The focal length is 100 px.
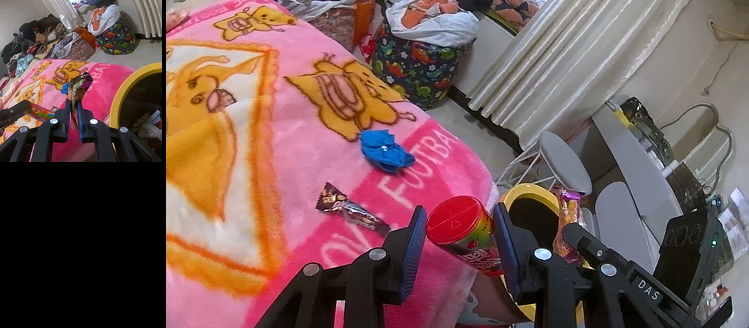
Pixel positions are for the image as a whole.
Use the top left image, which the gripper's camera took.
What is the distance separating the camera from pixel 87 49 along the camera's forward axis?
147.6cm

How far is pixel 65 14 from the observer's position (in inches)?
56.38

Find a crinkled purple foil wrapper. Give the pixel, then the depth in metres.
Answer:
(79, 85), 0.121 metres

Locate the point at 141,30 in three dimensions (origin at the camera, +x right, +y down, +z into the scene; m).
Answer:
(0.851, -0.678, 1.023)

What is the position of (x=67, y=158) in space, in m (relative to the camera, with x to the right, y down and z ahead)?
(-0.029, 0.199, 0.191)

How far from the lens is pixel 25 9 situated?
5.755ft

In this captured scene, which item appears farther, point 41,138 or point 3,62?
point 3,62

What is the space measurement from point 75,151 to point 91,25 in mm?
1241

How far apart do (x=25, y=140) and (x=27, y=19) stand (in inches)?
110.67

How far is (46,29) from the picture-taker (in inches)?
59.69

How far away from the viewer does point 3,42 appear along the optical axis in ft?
5.479

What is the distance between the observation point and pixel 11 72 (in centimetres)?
135.1

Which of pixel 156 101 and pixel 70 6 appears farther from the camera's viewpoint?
pixel 70 6

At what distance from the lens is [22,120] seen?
1.191 feet

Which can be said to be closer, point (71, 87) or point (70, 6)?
point (71, 87)

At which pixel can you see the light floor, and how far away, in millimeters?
(145,53), 960 millimeters

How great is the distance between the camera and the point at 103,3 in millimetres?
1011

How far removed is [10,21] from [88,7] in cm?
196.4

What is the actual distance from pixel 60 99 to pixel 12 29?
251.1 cm

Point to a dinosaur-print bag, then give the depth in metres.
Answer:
[118, 40], 0.997 metres
